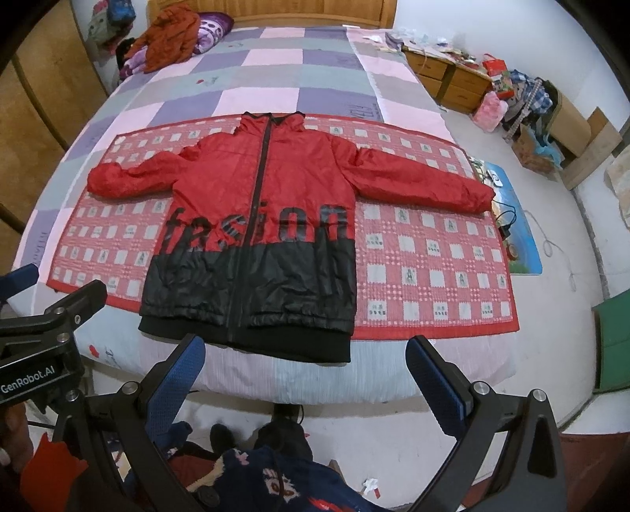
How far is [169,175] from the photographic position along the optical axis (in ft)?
1.84

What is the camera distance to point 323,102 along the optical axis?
0.74 meters

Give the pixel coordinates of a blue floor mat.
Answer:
[520, 222]

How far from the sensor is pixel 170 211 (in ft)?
1.71

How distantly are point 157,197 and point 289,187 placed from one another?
1.257 feet

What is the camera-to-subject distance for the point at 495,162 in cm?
143.4

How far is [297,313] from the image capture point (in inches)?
16.83

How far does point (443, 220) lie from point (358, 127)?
403 mm

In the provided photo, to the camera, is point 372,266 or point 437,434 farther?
point 437,434

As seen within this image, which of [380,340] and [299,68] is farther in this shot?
[299,68]

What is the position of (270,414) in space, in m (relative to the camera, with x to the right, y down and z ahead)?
(-0.147, 0.574, 0.796)

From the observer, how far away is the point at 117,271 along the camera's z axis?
18.83 inches

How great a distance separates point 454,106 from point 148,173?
2.40m

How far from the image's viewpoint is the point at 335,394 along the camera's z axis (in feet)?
1.36

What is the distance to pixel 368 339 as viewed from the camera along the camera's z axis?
445mm

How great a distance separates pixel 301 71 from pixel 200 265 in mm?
989

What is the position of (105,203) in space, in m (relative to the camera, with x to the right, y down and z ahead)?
(-0.650, -0.196, 0.553)

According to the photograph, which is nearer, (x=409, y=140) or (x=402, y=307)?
(x=402, y=307)
